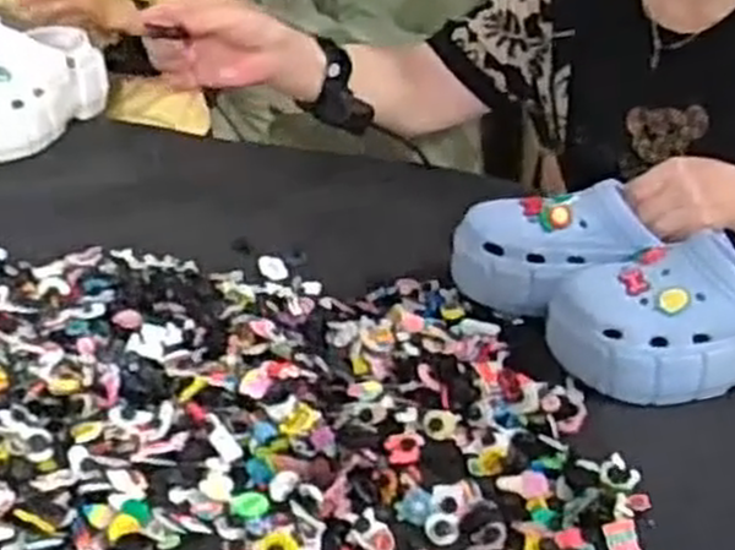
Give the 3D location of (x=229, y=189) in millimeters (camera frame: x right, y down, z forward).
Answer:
(-135, -82, 1019)

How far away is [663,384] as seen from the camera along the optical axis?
75.2 centimetres

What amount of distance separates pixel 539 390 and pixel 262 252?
1.088ft

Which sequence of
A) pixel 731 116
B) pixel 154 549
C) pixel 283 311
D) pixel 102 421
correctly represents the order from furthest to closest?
1. pixel 731 116
2. pixel 283 311
3. pixel 102 421
4. pixel 154 549

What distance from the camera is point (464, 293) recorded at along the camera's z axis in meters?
0.877

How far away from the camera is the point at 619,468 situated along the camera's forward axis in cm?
68.3

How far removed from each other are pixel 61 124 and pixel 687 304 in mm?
786

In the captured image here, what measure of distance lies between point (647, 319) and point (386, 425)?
0.219m

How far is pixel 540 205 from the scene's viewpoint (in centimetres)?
84.6

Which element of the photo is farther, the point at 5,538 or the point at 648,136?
the point at 648,136

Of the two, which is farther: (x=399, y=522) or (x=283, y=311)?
(x=283, y=311)

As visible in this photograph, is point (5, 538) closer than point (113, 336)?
Yes

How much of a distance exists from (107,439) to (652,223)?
1.595ft

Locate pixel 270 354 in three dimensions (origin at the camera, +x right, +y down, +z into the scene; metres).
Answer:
(-0.075, 0.065, 0.779)

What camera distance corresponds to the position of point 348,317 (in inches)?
33.47

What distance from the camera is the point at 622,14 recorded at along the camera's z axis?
1.049 m

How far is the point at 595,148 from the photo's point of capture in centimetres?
110.1

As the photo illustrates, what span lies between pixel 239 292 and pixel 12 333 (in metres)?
0.188

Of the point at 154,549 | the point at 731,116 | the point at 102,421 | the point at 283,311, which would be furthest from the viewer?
the point at 731,116

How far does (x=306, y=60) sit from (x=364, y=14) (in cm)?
153.4

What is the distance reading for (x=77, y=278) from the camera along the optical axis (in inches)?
34.51

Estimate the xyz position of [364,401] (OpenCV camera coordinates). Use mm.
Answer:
(-1, 97, 738)

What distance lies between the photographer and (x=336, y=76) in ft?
3.198
